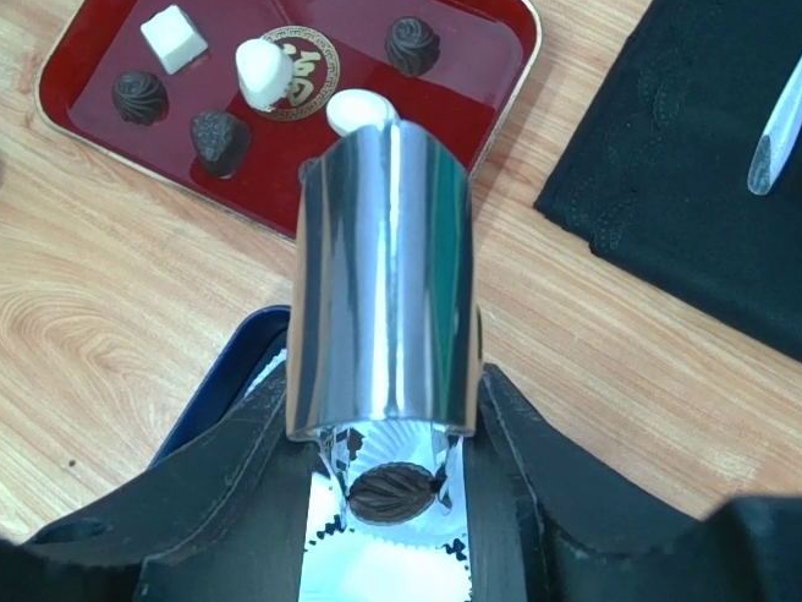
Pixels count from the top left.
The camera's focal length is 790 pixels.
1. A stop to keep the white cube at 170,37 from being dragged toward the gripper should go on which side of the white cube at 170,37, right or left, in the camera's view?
Right.
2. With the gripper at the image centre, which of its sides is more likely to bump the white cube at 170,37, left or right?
Left.
